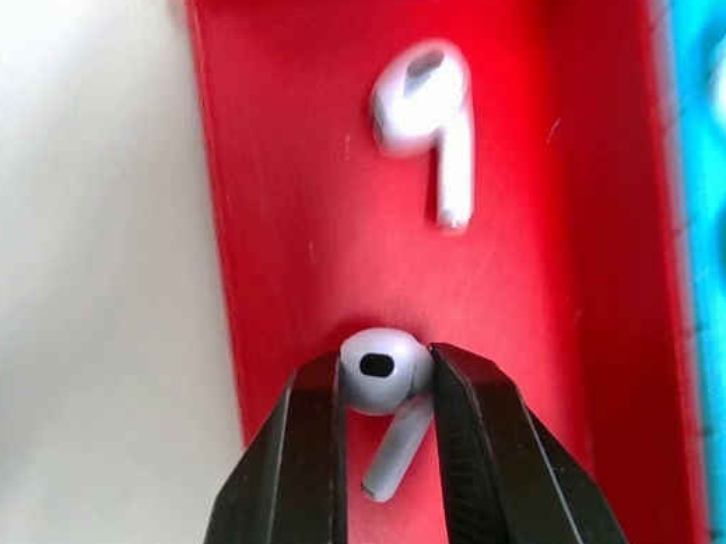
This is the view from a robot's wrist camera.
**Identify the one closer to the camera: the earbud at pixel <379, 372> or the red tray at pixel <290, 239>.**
The earbud is in front.

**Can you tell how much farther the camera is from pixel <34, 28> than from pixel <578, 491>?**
6.3 cm.

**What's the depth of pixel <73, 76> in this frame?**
It's 12.6 cm away.

